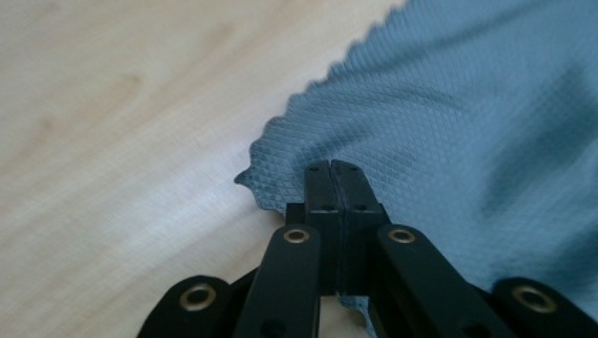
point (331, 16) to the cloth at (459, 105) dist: 3in
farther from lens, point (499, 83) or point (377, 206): Point (499, 83)
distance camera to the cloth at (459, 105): 5in
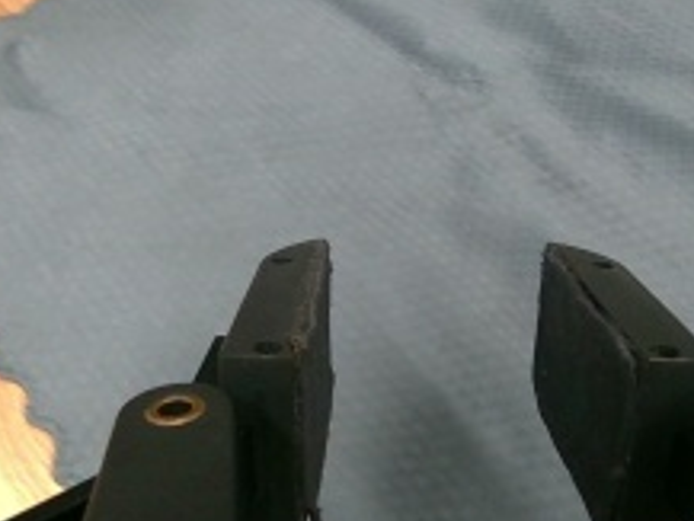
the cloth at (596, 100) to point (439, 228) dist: 2in
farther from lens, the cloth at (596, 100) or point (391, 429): The cloth at (596, 100)
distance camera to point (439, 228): 6in
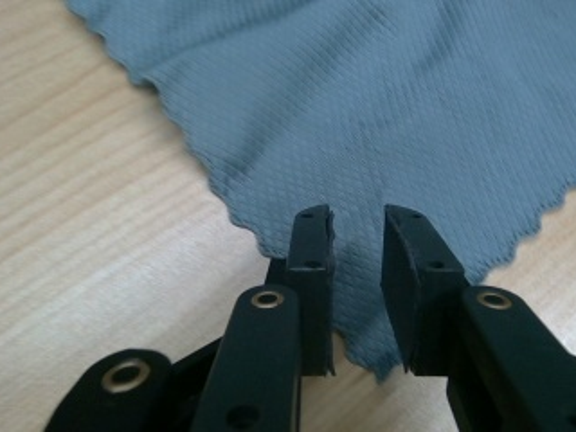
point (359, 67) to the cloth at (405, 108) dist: 1in
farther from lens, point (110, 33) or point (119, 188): Point (110, 33)
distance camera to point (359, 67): 6in
